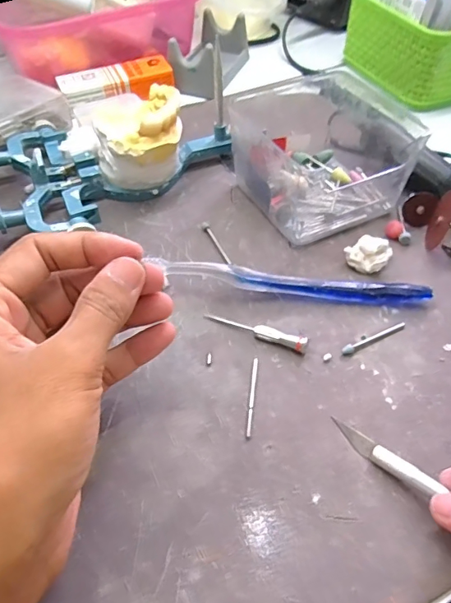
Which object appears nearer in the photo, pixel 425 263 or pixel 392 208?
pixel 425 263

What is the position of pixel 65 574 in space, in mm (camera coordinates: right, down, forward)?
(-64, 108, 183)

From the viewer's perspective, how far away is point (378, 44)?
436 millimetres

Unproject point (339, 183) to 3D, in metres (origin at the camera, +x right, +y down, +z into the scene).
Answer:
(0.081, -0.084, 0.339)

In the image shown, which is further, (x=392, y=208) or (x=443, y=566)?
(x=392, y=208)

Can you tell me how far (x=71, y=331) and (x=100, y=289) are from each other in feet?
0.09

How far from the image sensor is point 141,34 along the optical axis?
0.45m

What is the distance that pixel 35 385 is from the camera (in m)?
0.15

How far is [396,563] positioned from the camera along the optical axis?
186 mm

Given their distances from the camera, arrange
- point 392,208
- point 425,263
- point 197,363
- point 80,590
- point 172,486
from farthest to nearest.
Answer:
point 392,208 → point 425,263 → point 197,363 → point 172,486 → point 80,590

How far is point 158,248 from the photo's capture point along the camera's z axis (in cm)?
30.6

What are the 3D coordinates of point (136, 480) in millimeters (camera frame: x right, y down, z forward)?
(-40, 80, 208)

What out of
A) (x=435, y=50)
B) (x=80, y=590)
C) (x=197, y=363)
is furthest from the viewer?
(x=435, y=50)

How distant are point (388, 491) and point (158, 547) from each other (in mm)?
102

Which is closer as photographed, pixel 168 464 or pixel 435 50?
pixel 168 464

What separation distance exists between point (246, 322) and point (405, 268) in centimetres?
10.8

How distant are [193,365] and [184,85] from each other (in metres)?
0.30

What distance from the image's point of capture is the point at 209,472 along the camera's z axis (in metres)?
0.21

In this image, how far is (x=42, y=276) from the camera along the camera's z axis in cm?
19.6

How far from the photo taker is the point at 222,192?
34.5 cm

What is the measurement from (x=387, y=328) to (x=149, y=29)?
368 millimetres

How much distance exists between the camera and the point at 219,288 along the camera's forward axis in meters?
0.28
